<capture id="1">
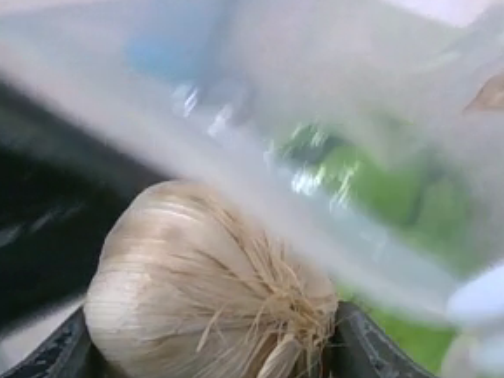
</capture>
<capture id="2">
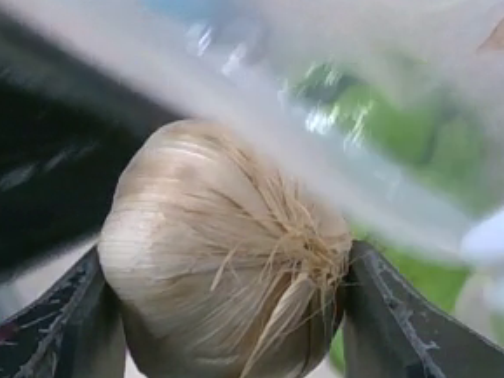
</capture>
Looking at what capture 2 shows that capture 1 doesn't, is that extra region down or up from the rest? down
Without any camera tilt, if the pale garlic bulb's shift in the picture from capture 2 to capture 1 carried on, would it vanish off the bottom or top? bottom
